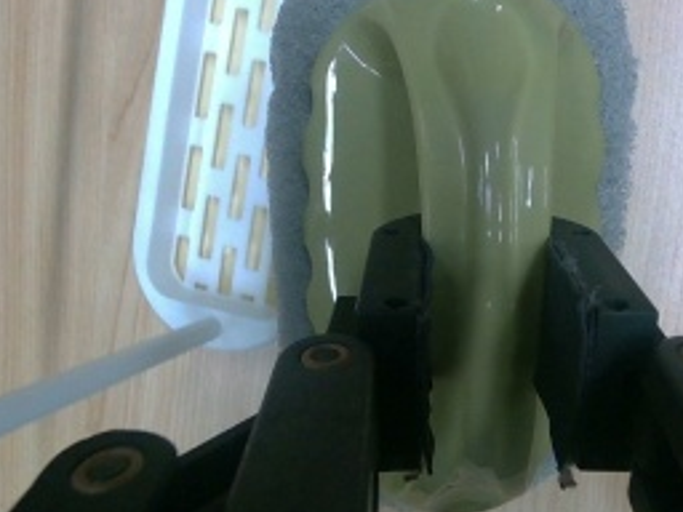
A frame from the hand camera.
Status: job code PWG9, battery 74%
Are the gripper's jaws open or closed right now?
They are partly open, with the green handle between them.
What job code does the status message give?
The job code is PWG9.
Along the optical axis, what's the offset from the thin white rod located at <25, 409> to the white slotted tray located at <198, 153> in centimetres? A rough figure will do.
8 cm, approximately.
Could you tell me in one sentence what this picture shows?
A black gripper is around the handle of a glossy green scrub brush with a rough grey pad, beside a white slotted tray and a pale rod on a wood-grain surface.
What's the depth of point <6, 252> in this frame in centimetres? A rough figure will do.
It's 25 cm away.
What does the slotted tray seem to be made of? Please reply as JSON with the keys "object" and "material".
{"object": "slotted tray", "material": "plastic"}
